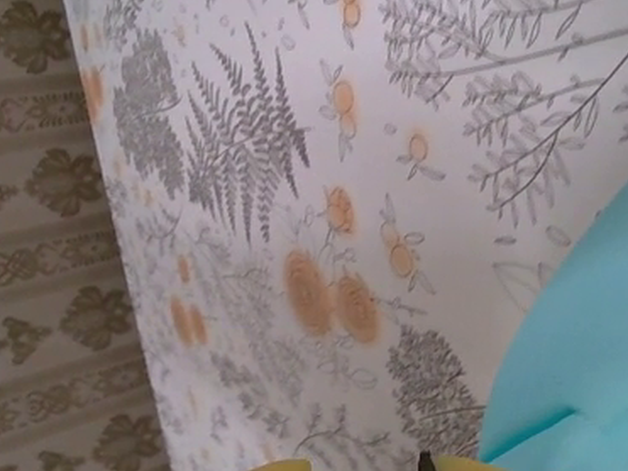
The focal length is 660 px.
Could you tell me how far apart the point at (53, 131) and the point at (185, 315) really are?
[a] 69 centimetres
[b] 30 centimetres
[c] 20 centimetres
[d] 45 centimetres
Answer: [b]
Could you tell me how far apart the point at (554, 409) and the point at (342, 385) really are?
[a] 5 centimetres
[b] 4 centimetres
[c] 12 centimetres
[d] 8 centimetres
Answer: [c]
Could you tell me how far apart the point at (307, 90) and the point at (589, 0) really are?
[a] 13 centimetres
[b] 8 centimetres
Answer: [a]
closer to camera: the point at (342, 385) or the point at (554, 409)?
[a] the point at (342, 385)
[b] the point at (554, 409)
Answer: [b]
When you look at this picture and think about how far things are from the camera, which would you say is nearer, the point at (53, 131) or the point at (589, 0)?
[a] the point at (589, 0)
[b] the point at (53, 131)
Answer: [a]
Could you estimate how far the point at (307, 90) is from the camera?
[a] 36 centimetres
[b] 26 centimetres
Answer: [b]
